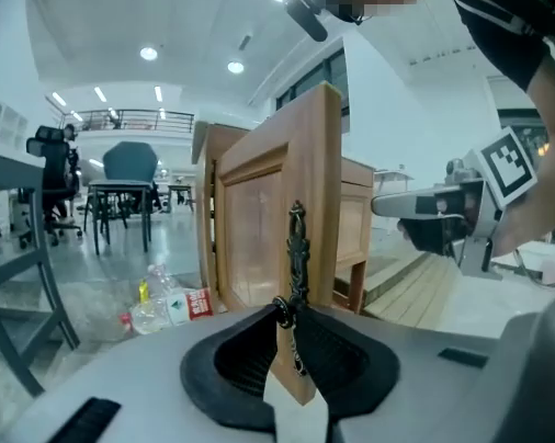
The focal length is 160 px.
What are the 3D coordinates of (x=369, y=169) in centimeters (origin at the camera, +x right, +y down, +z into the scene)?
(33.5, -19.3, 54.3)

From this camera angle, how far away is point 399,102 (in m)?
1.89

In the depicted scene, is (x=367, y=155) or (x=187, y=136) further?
(x=187, y=136)

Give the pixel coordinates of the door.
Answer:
[281, 202]

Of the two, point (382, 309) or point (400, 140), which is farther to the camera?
point (400, 140)

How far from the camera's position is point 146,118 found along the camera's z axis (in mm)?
4401

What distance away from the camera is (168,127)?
4.82 m

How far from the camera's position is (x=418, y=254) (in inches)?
47.41

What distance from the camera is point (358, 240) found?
558mm

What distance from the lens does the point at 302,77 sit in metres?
4.24

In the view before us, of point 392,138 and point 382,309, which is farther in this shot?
point 392,138

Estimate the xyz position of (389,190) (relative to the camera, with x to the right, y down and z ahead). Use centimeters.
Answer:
(163.0, -46.0, 208.9)

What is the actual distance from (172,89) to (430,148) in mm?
7707

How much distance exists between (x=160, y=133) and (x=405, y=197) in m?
6.67

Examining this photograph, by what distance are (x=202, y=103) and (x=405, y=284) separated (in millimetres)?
7561

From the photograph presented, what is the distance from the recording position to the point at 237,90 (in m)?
5.47

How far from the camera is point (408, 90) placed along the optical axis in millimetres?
1710

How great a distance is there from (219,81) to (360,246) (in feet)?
23.80
